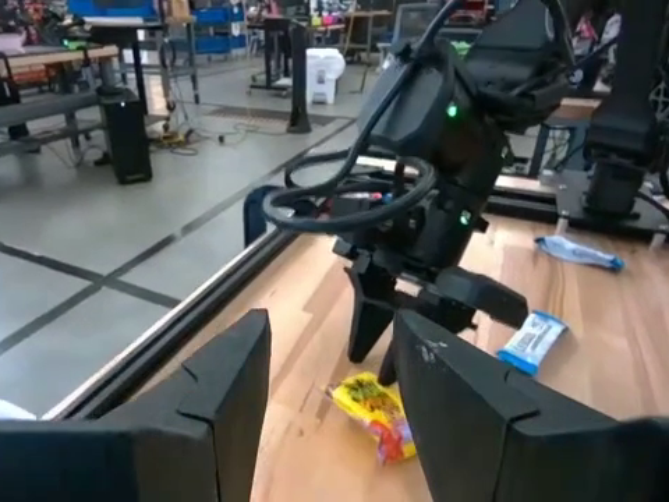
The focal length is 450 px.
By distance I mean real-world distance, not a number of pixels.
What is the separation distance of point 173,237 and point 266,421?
2305 mm

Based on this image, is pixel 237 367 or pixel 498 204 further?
pixel 498 204

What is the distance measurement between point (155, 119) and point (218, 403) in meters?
4.569

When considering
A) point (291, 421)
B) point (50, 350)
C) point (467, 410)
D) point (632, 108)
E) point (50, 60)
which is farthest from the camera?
point (50, 60)

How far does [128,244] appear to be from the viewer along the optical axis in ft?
7.761

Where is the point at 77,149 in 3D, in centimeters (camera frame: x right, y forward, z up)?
(-215.8, 359.9, 84.9)

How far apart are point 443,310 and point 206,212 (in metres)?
2.612

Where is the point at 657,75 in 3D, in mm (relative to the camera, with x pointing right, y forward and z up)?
(343, 512, 187)

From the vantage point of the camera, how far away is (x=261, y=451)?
0.298 meters

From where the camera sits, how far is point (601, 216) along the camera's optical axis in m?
0.616

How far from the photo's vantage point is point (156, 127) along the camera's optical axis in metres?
4.270

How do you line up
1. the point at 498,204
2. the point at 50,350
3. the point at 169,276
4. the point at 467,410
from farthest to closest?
the point at 169,276 → the point at 50,350 → the point at 498,204 → the point at 467,410

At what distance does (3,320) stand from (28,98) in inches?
85.59

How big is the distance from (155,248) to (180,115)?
3103 mm

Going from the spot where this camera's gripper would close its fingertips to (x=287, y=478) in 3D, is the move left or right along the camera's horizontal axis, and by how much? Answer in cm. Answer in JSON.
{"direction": "left", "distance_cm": 3.0}

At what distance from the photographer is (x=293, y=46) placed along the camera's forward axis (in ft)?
14.598

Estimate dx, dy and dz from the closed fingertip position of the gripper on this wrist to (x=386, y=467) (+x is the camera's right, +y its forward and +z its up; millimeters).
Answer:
(33, 183, -120)

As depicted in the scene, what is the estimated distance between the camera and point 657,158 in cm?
56.5

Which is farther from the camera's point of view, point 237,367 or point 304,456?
point 304,456

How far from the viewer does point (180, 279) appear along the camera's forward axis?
2068mm

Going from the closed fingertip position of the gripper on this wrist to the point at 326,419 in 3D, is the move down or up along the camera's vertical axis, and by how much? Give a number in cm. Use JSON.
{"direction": "down", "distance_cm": 10.1}

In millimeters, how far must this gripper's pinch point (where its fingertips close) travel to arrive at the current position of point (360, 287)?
269

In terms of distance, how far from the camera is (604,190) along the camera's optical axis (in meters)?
0.615

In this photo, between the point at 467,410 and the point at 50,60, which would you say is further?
the point at 50,60

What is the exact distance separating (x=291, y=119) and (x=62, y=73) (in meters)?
2.178

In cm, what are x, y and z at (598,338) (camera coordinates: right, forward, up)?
(23.8, 42.7, -7.9)

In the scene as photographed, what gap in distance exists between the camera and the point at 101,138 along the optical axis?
3839mm
